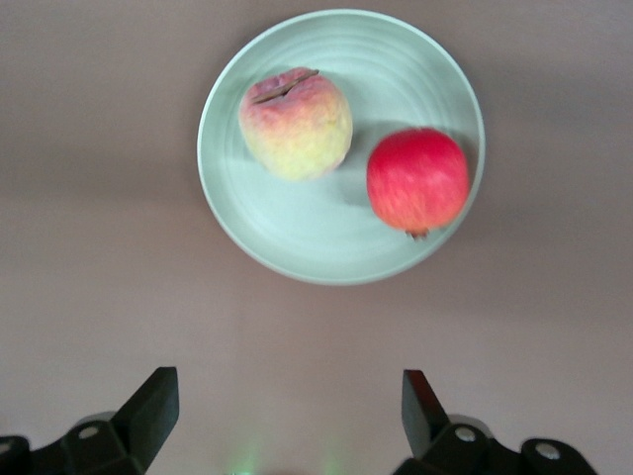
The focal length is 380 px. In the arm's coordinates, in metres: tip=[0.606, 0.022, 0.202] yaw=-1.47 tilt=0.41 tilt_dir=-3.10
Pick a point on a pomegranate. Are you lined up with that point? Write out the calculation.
Pomegranate: at (417, 181)
Going straight down, the gripper lands at: (309, 191)
Offset right in the picture ≈ 0.075 m
Offset up in the picture ≈ 0.038 m
Picture right, in the arm's axes = (cos(yaw), sin(yaw)) = (cos(-1.47), sin(-1.47)) = (0.101, -0.995)
Picture up, in the arm's axes = (-sin(yaw), cos(yaw)) = (0.995, 0.101)
Move = offset right × picture right + offset up × picture up = 0.075 × (0.101, -0.995) + 0.038 × (0.995, 0.101) = (0.045, -0.071) m
Goal = tip + move = (0.606, 0.022) + (0.045, -0.071) = (0.651, -0.049) m
Distance to move = √(0.045² + (-0.071)²) = 0.084 m
Lined up (within 0.02 m)? 0.084 ≥ 0.02, so no
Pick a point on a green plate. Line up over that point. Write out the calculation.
Green plate: at (297, 247)
Going straight down, the gripper lands at: (309, 191)
Offset right in the picture ≈ -0.012 m
Offset up in the picture ≈ -0.054 m
Picture right, in the arm's axes = (cos(yaw), sin(yaw)) = (cos(-1.47), sin(-1.47)) = (0.101, -0.995)
Picture up, in the arm's axes = (-sin(yaw), cos(yaw)) = (0.995, 0.101)
Move = offset right × picture right + offset up × picture up = -0.012 × (0.101, -0.995) + (-0.054) × (0.995, 0.101) = (-0.055, 0.006) m
Goal = tip + move = (0.606, 0.022) + (-0.055, 0.006) = (0.551, 0.028) m
Distance to move = √((-0.055)² + 0.006²) = 0.055 m
Lined up before moving (within 0.02 m)? 0.055 ≥ 0.02, so no
